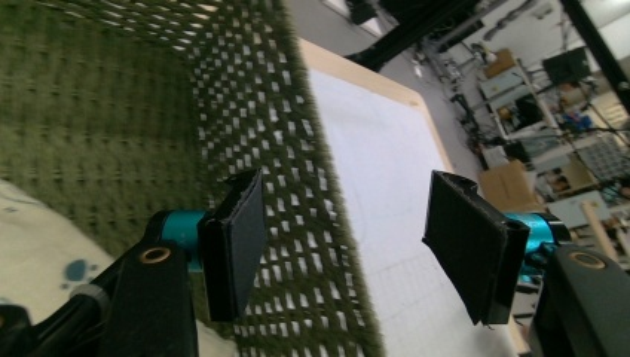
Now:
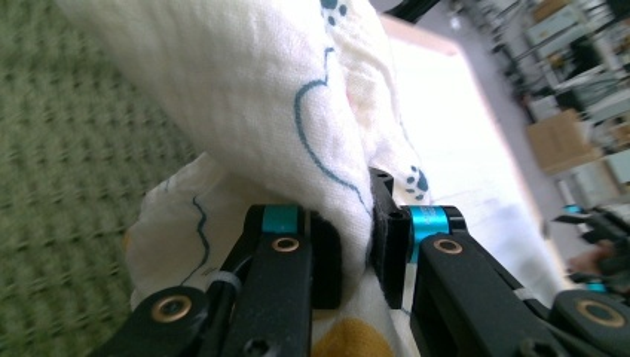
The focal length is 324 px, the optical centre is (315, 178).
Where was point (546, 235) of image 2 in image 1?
hidden
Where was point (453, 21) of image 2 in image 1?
[417, 69]
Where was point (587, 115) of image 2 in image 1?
[532, 166]
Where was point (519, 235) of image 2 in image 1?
hidden
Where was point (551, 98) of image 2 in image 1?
[501, 148]
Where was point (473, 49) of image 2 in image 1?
[433, 97]
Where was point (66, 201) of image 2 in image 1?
out of view
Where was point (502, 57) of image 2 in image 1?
[460, 106]
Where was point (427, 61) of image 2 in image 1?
[388, 111]
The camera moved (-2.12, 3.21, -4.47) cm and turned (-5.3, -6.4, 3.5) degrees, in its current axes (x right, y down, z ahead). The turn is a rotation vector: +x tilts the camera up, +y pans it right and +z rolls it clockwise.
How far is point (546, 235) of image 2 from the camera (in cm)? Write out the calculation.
In image 1: hidden, so can't triangulate
Depth by eye ≈ 63.5 cm
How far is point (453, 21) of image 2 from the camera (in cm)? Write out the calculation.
In image 1: (417, 69)
Lens distortion: small
Without the rotation = (417, 69) rotated by (5.3, 6.4, -3.5) degrees = (455, 21)
Disparity in x = 455 - 453 = 2 px, too small to triangulate
Depth by eye ≈ 268.9 cm
